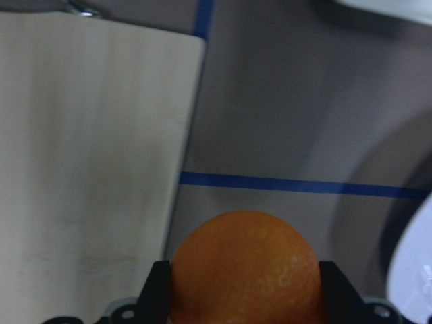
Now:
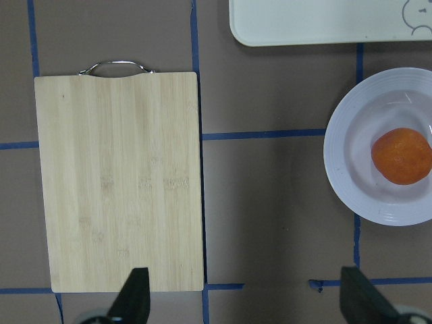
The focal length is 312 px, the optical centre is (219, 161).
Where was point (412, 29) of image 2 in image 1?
out of view
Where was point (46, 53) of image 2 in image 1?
out of view
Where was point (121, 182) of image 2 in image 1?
out of view
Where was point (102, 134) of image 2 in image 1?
out of view
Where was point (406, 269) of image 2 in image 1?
out of view
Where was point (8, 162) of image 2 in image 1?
out of view
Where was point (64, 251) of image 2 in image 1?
out of view
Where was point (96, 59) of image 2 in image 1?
out of view
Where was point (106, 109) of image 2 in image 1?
out of view
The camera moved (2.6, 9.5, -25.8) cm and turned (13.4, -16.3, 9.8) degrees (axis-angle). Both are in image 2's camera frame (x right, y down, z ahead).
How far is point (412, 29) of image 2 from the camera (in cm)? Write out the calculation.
Match in image 1: out of view, so can't triangulate
Depth by eye ≈ 45.3 cm
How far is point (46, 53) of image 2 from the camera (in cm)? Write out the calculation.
Match in image 1: out of view, so can't triangulate
Depth by eye ≈ 46.7 cm
